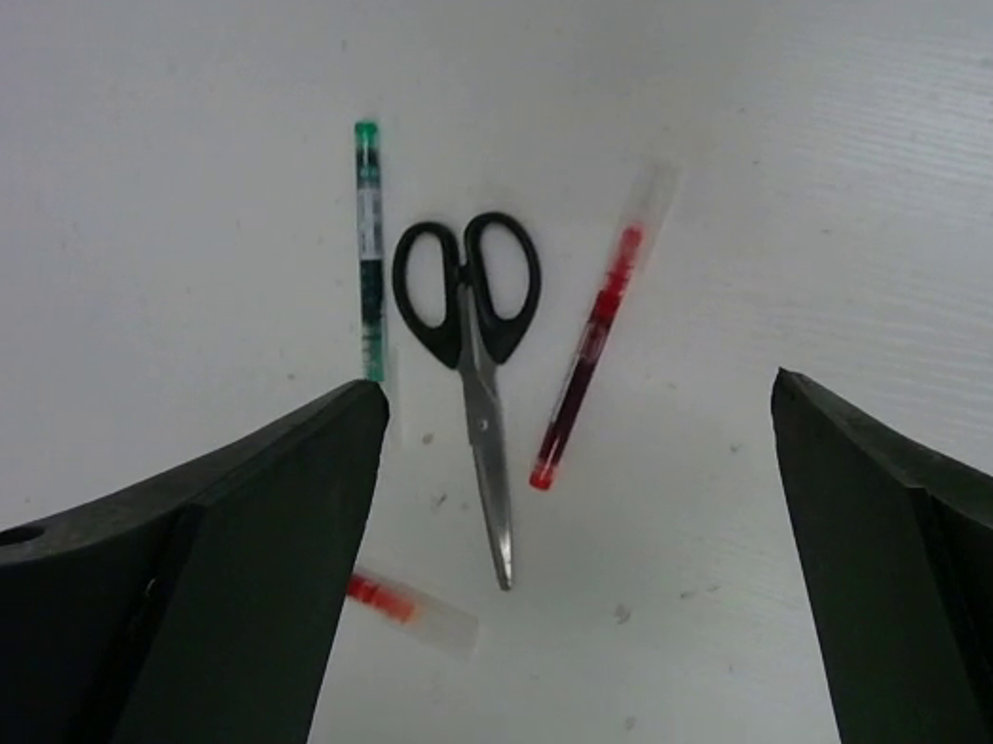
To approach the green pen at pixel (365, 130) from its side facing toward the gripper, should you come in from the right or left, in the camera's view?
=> right
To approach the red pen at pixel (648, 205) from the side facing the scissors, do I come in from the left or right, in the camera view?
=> left
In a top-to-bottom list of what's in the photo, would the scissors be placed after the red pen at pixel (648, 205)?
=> yes
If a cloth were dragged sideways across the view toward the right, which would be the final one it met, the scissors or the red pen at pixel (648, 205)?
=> the red pen
